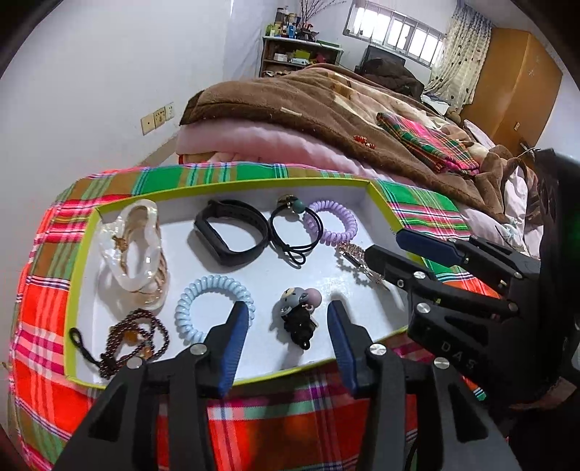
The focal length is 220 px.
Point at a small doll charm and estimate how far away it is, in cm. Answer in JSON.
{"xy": [299, 303], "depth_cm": 14.4}
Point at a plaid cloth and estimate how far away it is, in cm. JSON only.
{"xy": [301, 421], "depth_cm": 11.3}
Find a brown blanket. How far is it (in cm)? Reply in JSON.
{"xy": [325, 102], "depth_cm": 46.2}
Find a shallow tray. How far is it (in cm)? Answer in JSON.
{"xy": [97, 304], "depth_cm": 12.8}
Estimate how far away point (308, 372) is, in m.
0.135
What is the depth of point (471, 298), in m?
0.085
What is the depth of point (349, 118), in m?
0.479
